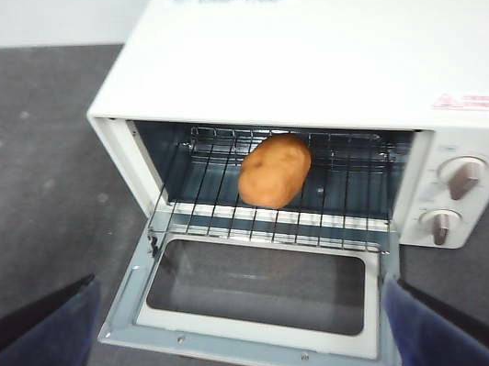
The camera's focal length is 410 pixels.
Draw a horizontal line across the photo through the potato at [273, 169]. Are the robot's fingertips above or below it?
Below.
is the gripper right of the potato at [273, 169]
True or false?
False.
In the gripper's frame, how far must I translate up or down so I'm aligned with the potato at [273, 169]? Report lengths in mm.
Down by 41 millimetres.
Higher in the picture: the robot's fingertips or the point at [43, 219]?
The point at [43, 219].
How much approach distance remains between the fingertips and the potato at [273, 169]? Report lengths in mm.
About 272 millimetres.
